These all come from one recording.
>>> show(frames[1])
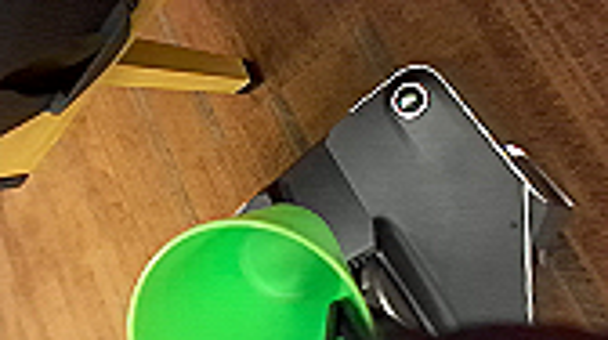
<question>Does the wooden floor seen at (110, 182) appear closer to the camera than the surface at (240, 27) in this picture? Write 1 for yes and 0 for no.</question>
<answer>0</answer>
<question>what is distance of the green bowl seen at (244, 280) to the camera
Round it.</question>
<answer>~0.17 m</answer>
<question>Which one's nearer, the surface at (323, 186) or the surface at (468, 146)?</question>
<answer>The surface at (468, 146)</answer>
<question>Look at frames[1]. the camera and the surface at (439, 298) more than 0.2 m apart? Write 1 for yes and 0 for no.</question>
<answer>1</answer>
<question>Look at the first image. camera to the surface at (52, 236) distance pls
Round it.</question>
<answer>~1.79 m</answer>
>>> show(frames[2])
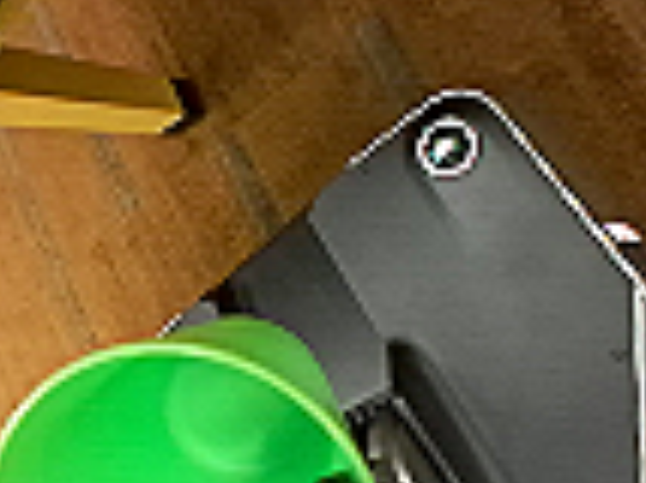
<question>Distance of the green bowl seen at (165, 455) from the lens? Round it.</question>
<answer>~0.17 m</answer>
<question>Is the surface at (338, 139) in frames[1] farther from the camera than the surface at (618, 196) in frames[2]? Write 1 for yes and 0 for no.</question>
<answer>0</answer>
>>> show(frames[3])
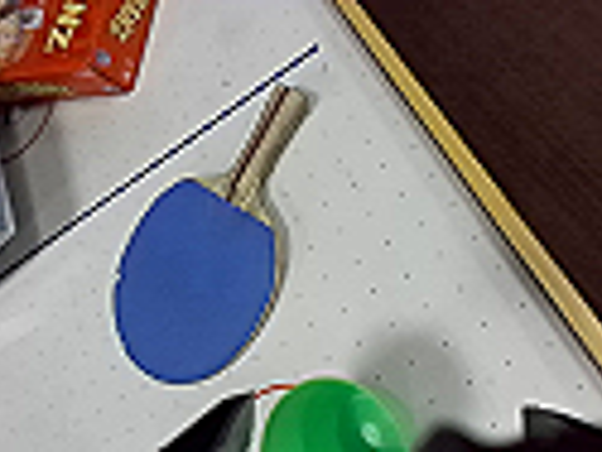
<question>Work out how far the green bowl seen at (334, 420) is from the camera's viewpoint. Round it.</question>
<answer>~0.24 m</answer>
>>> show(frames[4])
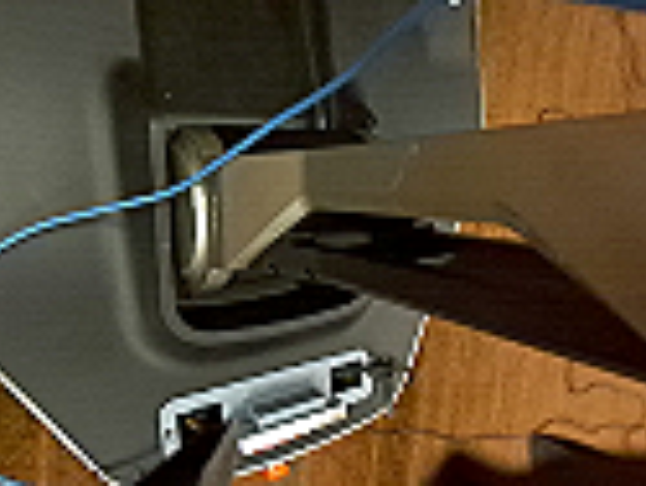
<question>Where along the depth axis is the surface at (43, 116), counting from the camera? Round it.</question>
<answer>~0.33 m</answer>
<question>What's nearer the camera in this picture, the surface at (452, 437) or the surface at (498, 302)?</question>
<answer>The surface at (498, 302)</answer>
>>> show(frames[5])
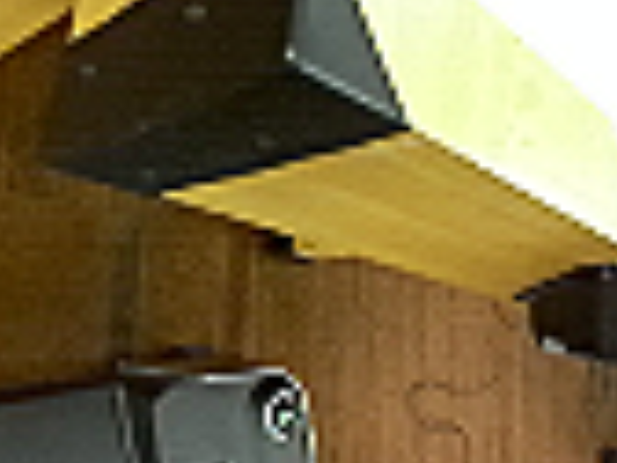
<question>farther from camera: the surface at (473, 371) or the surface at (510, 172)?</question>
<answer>The surface at (473, 371)</answer>
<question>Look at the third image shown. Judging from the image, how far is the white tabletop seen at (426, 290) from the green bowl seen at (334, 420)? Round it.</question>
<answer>~0.09 m</answer>
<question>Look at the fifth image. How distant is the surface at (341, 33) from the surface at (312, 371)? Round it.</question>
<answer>~1.10 m</answer>
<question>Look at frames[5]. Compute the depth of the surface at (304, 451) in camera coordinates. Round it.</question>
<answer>~0.85 m</answer>
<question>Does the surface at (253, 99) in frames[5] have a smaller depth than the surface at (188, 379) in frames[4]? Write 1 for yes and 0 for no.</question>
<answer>1</answer>
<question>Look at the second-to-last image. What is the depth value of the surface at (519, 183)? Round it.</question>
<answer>~0.15 m</answer>
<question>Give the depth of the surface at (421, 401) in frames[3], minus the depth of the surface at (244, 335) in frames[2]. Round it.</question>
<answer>0.08 m</answer>
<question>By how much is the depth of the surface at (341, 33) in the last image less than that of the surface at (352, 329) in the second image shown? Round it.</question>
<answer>0.43 m</answer>
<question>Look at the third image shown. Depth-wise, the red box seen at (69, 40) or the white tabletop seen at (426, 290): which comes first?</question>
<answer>The white tabletop</answer>
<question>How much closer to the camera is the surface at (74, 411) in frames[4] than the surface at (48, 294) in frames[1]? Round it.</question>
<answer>1.50 m</answer>
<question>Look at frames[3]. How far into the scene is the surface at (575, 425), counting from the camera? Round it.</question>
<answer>~0.09 m</answer>
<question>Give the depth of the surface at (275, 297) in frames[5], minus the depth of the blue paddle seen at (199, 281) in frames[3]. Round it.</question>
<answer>0.89 m</answer>
